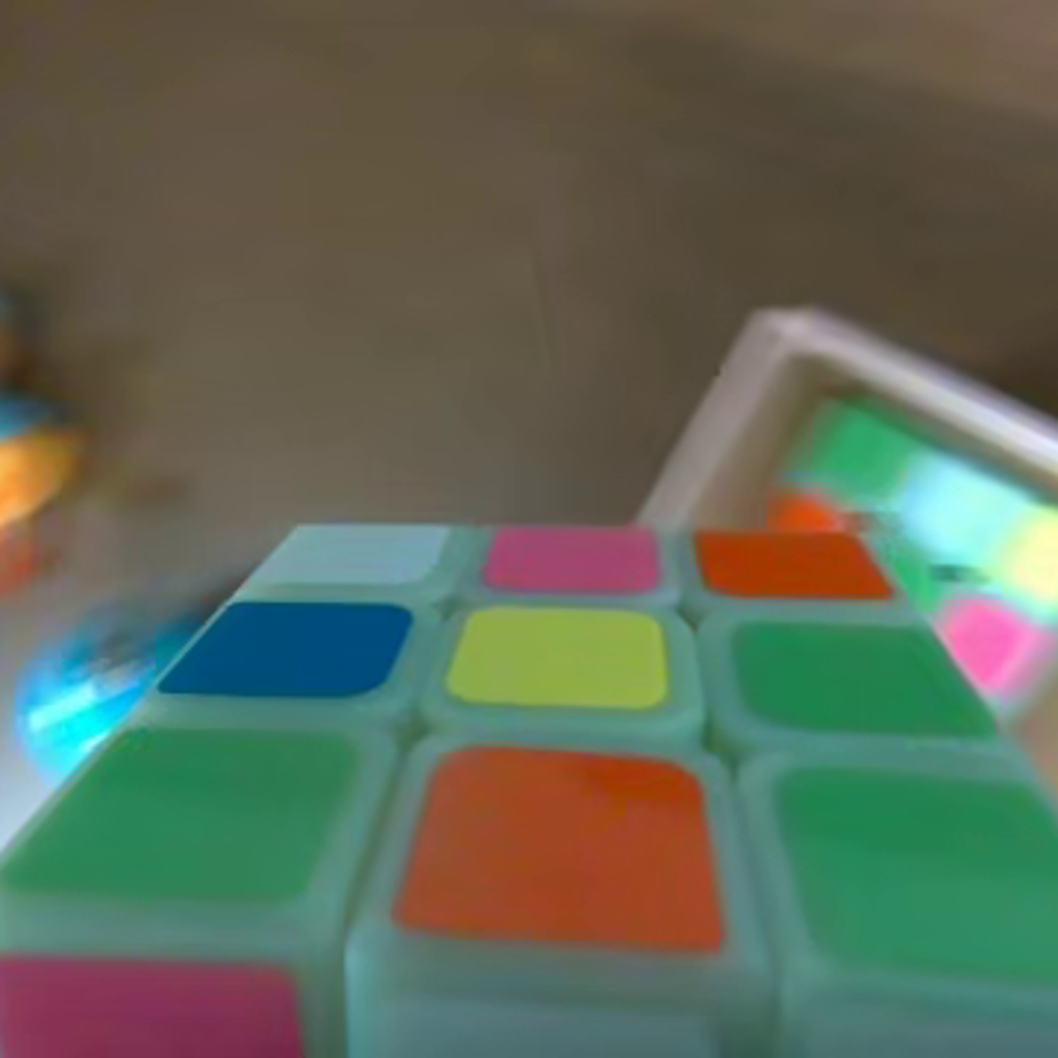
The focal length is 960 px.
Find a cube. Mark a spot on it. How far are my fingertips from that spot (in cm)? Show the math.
Where the fingertips would meet: pixel (521, 875), depth ≈ 9.5 cm
Cube: pixel (553, 938), depth ≈ 5.3 cm
Forward = object depth − fingertip depth = 5.3 − 9.5 = -4.2 cm
Right of the fingertips ≈ 0.2 cm
Down from the fingertips ≈ -1.2 cm
Distance = √(forward² + right² + down²) = √((-4.2)² + 0.2² + (-1.2)²) = 4.4 cm
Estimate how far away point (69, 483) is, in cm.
37.8
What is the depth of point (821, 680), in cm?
7.8
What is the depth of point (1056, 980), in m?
0.052
